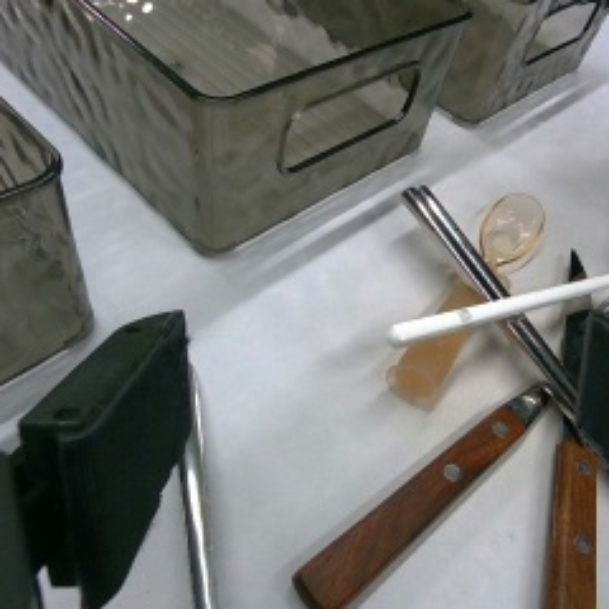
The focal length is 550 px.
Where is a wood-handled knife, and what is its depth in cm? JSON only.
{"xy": [356, 559], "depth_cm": 16.2}
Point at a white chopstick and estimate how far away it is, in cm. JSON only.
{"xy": [422, 328], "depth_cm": 18.8}
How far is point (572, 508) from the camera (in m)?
0.18
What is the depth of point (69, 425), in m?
0.06
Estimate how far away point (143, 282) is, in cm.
22.0
